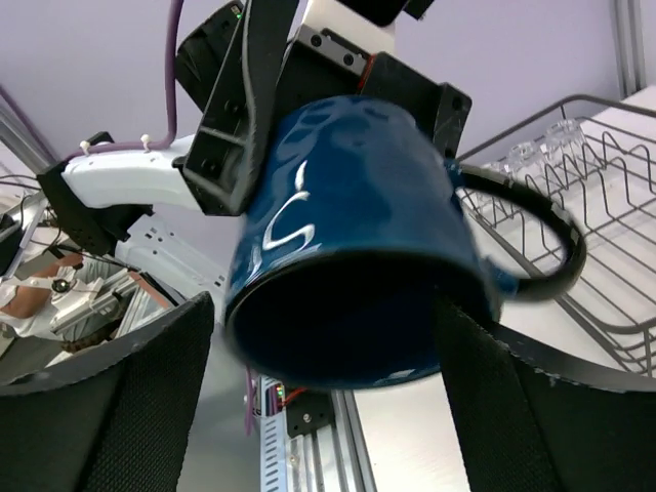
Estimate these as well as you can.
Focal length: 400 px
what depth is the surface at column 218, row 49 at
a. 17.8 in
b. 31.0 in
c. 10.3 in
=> c.
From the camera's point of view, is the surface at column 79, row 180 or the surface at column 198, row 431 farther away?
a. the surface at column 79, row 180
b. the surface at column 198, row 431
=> b.
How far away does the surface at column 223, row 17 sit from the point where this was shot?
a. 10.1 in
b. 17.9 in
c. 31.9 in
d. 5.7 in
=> a.
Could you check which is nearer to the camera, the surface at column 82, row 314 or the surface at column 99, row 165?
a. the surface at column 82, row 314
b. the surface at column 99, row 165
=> b.
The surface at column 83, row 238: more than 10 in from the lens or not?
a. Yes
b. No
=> a.
